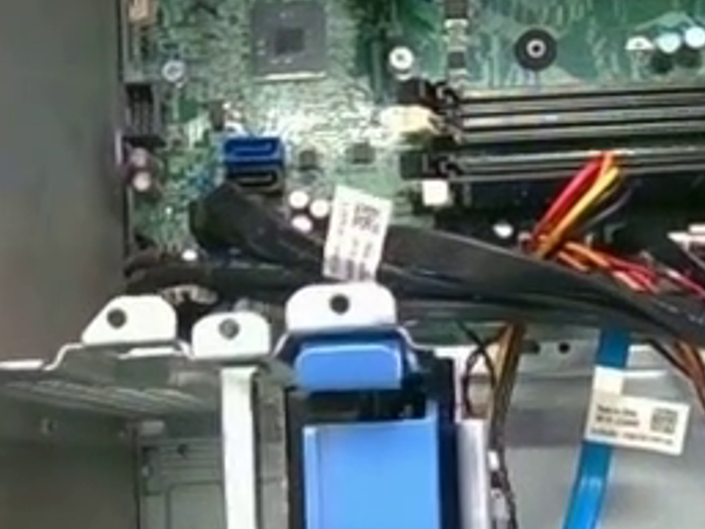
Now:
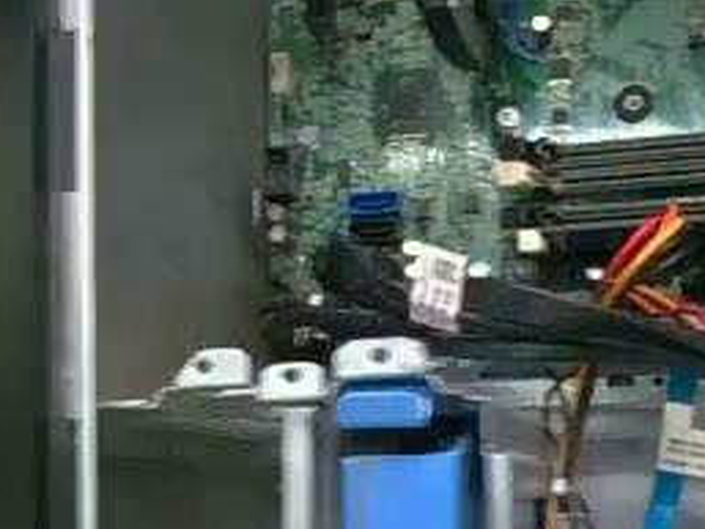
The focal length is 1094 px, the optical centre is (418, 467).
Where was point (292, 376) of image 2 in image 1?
[229, 330]
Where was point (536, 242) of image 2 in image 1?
[441, 194]
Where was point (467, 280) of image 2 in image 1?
[389, 230]
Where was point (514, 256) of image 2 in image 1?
[413, 210]
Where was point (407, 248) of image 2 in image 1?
[293, 199]
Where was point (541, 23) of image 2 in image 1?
out of view
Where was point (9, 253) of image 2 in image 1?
out of view
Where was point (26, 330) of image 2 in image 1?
out of view
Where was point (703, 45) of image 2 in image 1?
out of view
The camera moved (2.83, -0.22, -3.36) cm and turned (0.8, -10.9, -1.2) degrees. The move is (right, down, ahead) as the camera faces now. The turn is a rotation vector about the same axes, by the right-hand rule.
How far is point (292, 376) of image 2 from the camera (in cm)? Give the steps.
In image 1: (229, 330)
Lens distortion: small
Corrected for the turn = (229, 330) rotated by (-0.8, 10.9, 1.2) degrees = (442, 346)
Disparity in x = 442 - 292 = 150 px
Pixels from centre = 442 - 418 = 24 px
Depth = (focal length × move right - pixels from centre × move ahead) / disparity = (1094 × 2.83 - 24 × (-3.36)) / 150 = (3096.02 - (-80.64)) / 150 = 3176.66 / 150 = 21.2 cm
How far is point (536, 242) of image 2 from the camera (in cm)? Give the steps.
In image 1: (441, 194)
Lens distortion: small
Corrected for the turn = (441, 194) rotated by (-0.8, 10.9, 1.2) degrees = (658, 207)
Disparity in x = 658 - 536 = 122 px
Pixels from centre = 658 - 418 = 240 px
Depth = (focal length × move right - pixels from centre × move ahead) / disparity = (1094 × 2.83 - 240 × (-3.36)) / 122 = (3096.02 - (-806.4)) / 122 = 3902.42 / 122 = 32.0 cm
